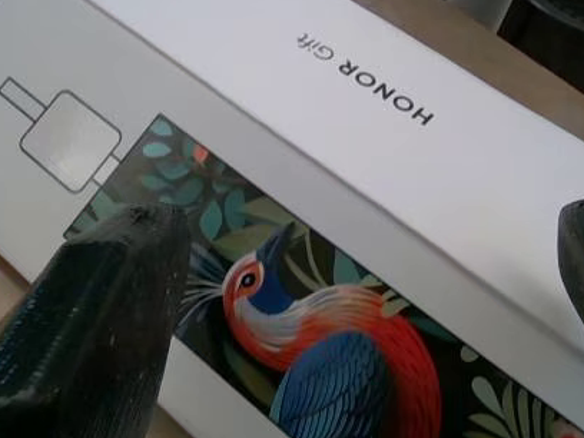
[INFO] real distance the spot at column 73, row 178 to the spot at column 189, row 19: 2 inches
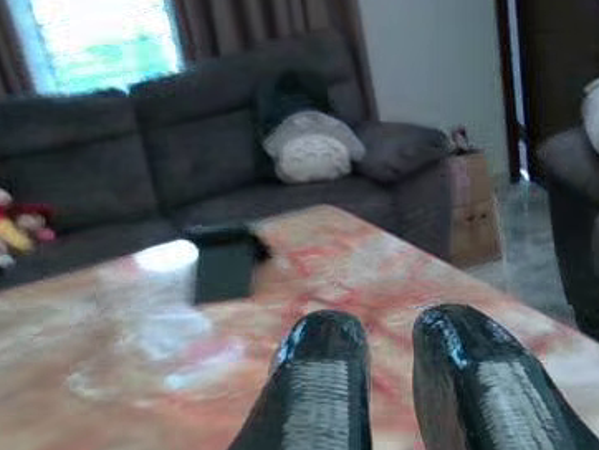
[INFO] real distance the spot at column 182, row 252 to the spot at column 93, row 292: 5 inches
